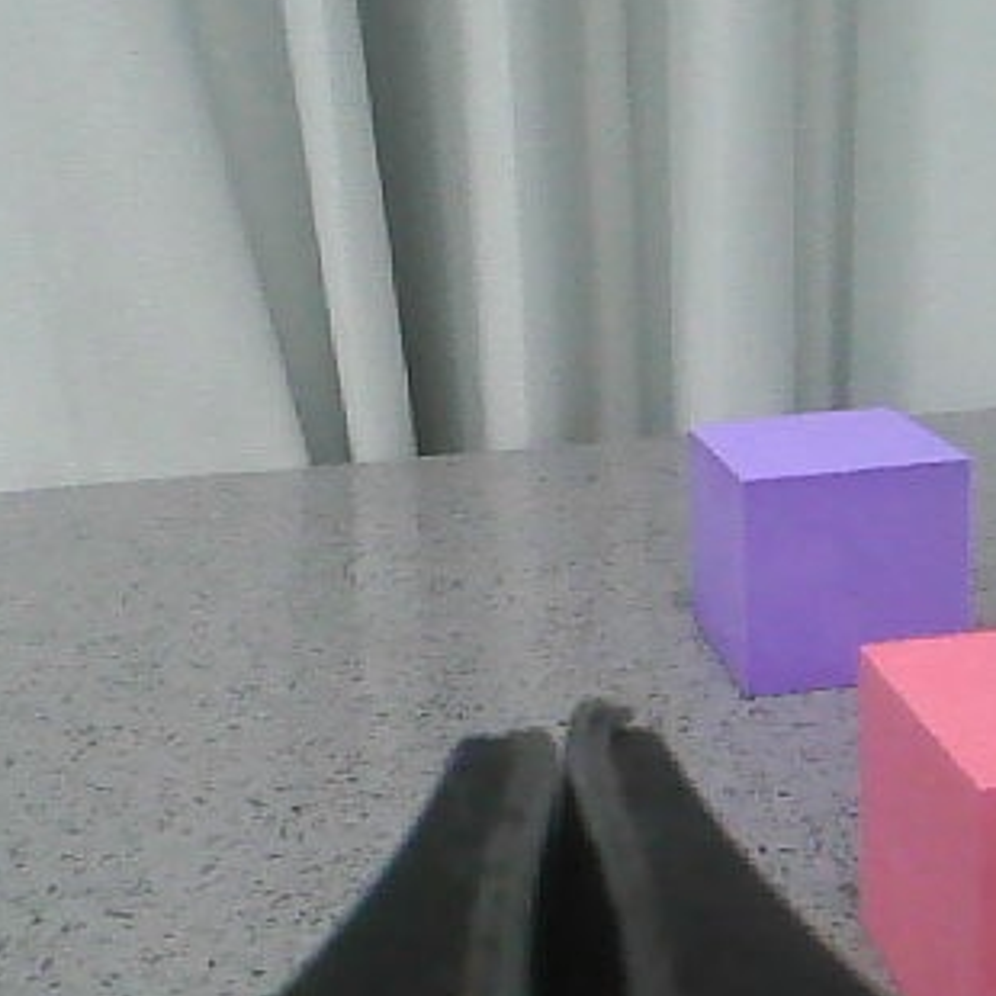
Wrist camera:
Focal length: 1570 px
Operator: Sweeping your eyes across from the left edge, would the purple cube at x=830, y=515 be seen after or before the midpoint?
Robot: After
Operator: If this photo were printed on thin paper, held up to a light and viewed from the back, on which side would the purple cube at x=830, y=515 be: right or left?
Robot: Left
